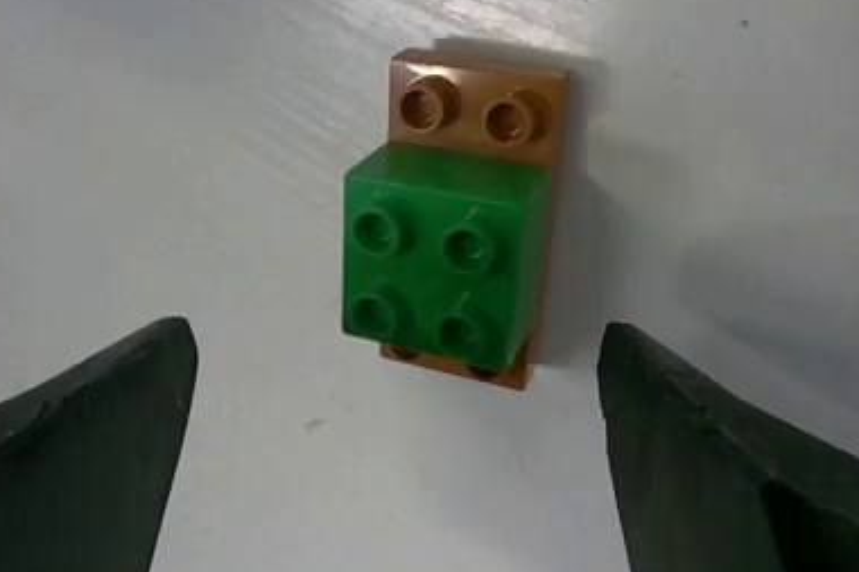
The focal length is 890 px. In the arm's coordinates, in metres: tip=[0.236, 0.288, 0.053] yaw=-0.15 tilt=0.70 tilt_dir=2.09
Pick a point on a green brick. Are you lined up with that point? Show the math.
Green brick: at (444, 238)
Where the gripper would land if lowered straight down: (430, 314)
Error right in the image ≈ 0.003 m
Error up in the image ≈ 0.016 m
Image right, in the arm's axes = (cos(yaw), sin(yaw)) = (cos(-0.15), sin(-0.15)) = (0.989, -0.149)
Image up, in the arm's axes = (-sin(yaw), cos(yaw)) = (0.149, 0.989)
Move = error right * image right + error up * image up = 0.003 * (0.989, -0.149) + 0.016 * (0.149, 0.989) = (0.005, 0.015) m
New position = tip + move = (0.236, 0.288) + (0.005, 0.015) = (0.241, 0.303) m
Distance to move = sqrt(0.005^2 + 0.015^2) = 0.016 m
Lined up (within 0.02 m)? 0.016 < 0.02, so yes
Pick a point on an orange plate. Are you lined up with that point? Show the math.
Orange plate: at (464, 102)
Where the gripper would land if lowered straight down: (430, 314)
Error right in the image ≈ -0.002 m
Error up in the image ≈ 0.035 m
Image right, in the arm's axes = (cos(yaw), sin(yaw)) = (cos(-0.15), sin(-0.15)) = (0.989, -0.149)
Image up, in the arm's axes = (-sin(yaw), cos(yaw)) = (0.149, 0.989)
Move = error right * image right + error up * image up = -0.002 * (0.989, -0.149) + 0.035 * (0.149, 0.989) = (0.003, 0.035) m
New position = tip + move = (0.236, 0.288) + (0.003, 0.035) = (0.239, 0.323) m
Distance to move = sqrt(0.003^2 + 0.035^2) = 0.035 m
Lined up (within 0.02 m)? 0.035 >= 0.02, so no
